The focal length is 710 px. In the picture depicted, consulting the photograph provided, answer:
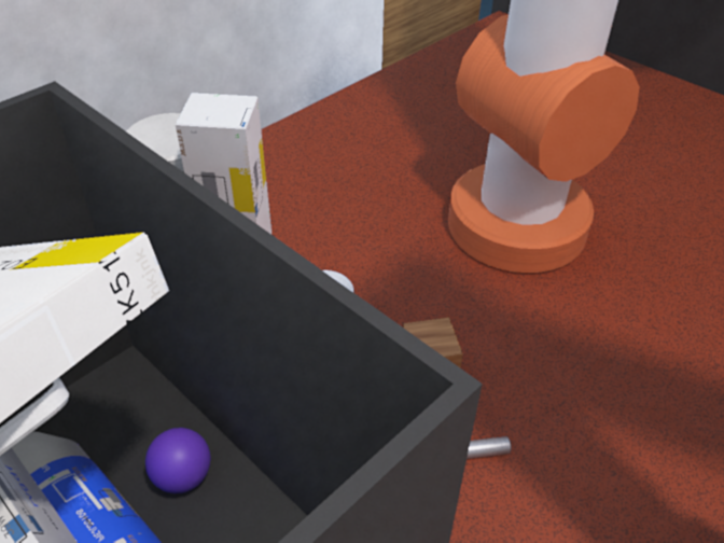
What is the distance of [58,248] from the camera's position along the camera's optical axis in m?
0.318

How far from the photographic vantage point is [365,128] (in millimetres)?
769

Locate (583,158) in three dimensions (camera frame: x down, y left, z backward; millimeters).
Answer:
(-86, -169, -546)

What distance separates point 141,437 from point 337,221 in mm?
267

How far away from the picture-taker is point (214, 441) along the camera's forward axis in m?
0.482

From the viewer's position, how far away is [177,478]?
0.431m

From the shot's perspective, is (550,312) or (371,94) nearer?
(550,312)

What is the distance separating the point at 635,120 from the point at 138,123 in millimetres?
535

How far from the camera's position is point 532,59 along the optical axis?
1.658 ft

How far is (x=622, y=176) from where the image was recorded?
2.332ft

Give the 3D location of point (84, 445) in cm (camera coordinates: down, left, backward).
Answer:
(11.7, 18.7, -47.9)

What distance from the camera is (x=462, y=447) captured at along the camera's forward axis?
0.890 ft

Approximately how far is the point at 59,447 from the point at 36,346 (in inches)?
7.49

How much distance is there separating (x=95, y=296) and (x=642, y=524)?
35.8 cm

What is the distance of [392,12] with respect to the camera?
1.661 m

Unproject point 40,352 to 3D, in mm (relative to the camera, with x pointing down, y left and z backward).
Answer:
(29, 115, -255)

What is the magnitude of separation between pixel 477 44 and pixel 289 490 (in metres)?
0.356

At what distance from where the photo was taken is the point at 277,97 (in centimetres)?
109.3

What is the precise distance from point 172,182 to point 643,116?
24.40 inches
